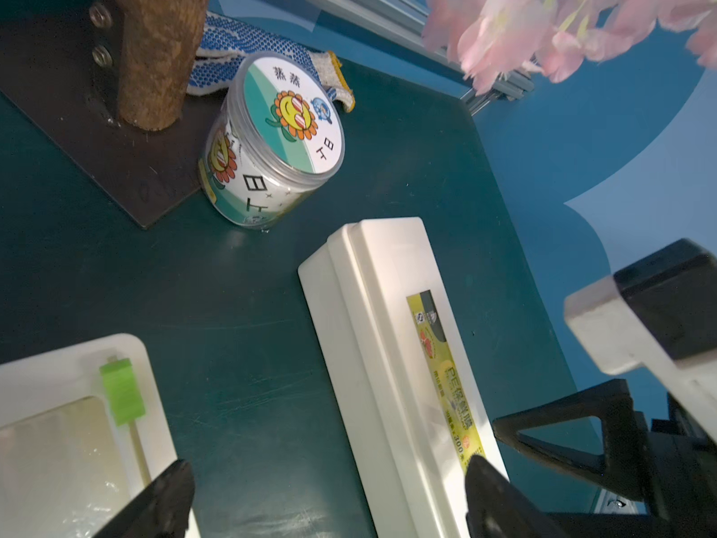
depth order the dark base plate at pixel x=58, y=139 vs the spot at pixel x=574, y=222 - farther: the spot at pixel x=574, y=222
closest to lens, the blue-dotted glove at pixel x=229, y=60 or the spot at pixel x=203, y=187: the spot at pixel x=203, y=187
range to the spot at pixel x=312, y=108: 0.199 m
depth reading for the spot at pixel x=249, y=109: 0.169 m
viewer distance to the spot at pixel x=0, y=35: 0.172 m
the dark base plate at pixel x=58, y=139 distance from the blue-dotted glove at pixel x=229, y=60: 0.143 m
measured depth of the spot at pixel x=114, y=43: 0.160 m
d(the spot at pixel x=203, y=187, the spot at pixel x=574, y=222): 0.605 m
